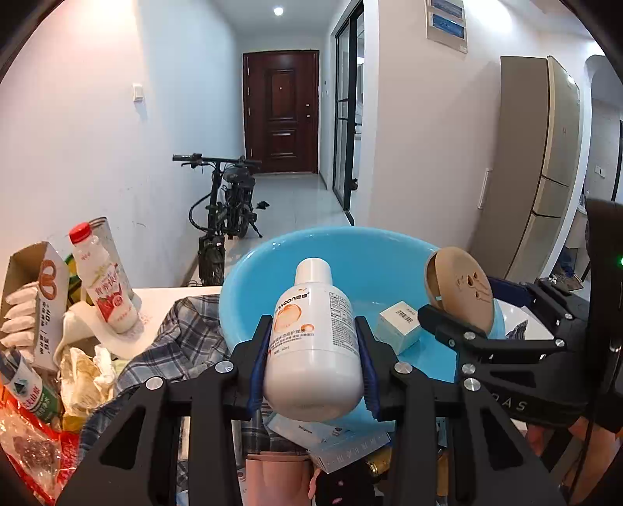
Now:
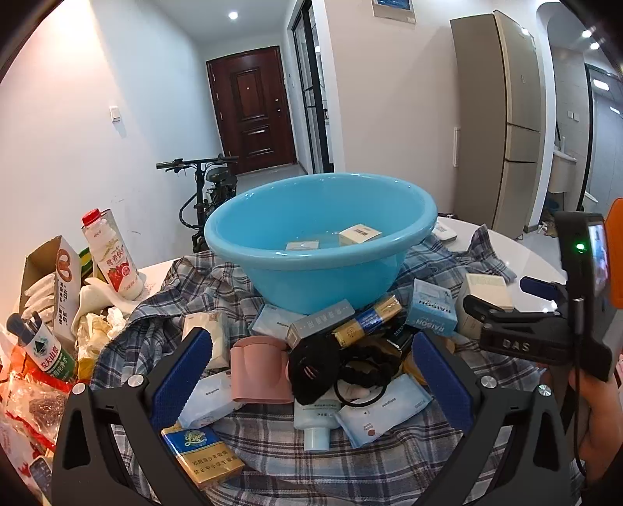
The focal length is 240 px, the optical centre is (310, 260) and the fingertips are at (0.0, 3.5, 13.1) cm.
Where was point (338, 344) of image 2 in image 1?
[372, 472]
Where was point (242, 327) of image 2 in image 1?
[256, 419]
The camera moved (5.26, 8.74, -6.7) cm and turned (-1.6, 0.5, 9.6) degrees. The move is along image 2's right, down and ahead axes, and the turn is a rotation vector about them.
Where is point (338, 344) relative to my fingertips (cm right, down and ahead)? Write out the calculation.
Same point in image 1: (372, 472)
Lens distortion: too large to triangulate
Estimated depth ≈ 20.3 cm
Right of the camera ≈ 2.6 cm
Down from the camera ≈ 7.4 cm
Offset = (right, down, depth) - fingertips = (2.6, 7.4, 20.3) - (0.0, 3.5, 13.1) = (2.6, 3.9, 7.2) cm
If I closed now, would that point be between the fingertips? no
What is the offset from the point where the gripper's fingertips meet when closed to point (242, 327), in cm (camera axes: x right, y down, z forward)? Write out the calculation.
Same point in image 1: (256, 419)
Lens distortion: too large to triangulate
Estimated depth ≈ 28.3 cm
Right of the camera ≈ -8.5 cm
Down from the camera ≈ 8.4 cm
Offset = (right, down, depth) - fingertips = (-8.5, 8.4, 28.3) - (0.0, 3.5, 13.1) = (-8.5, 4.9, 15.2) cm
If I closed now, would that point be between the fingertips? no
